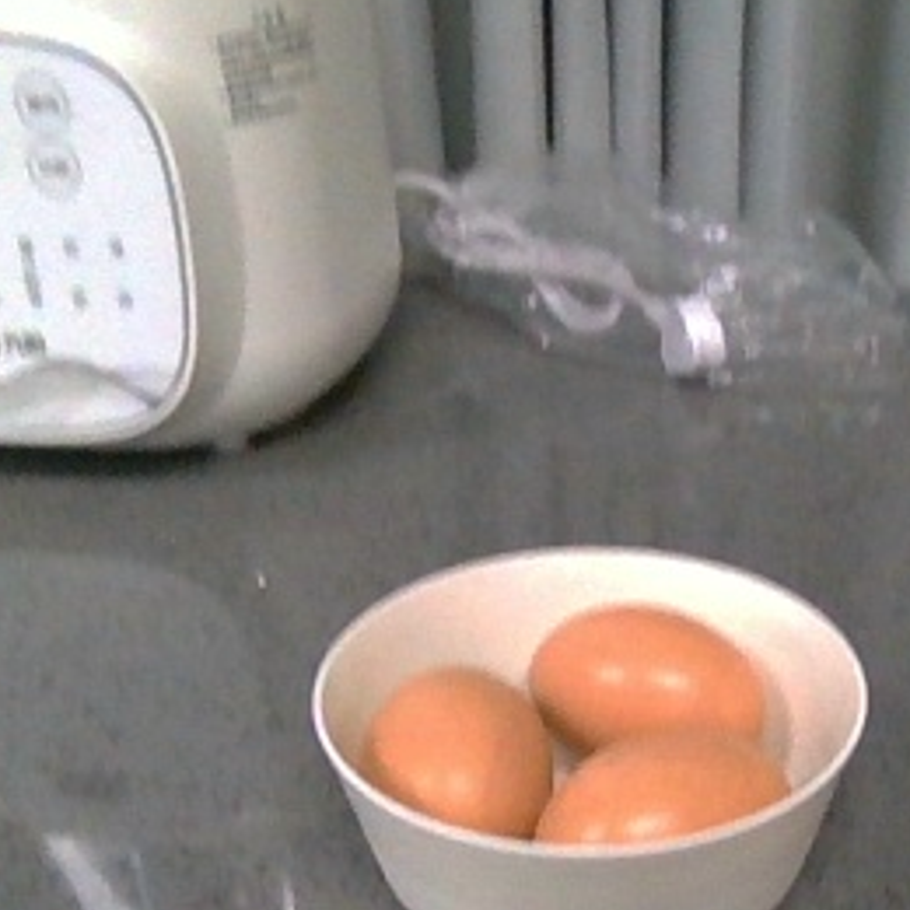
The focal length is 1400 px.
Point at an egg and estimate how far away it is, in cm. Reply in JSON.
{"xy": [456, 750], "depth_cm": 29.2}
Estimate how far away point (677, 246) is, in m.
0.599
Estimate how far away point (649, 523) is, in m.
0.480
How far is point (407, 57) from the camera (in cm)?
66.7
